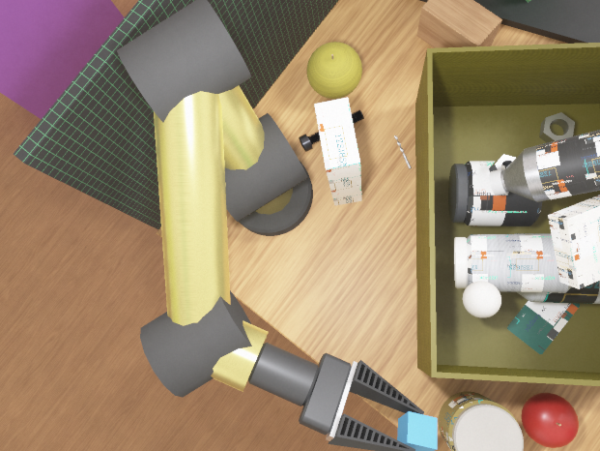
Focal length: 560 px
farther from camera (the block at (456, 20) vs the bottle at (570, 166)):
the block
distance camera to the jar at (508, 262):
660 millimeters
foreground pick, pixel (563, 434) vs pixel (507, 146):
pixel (563, 434)
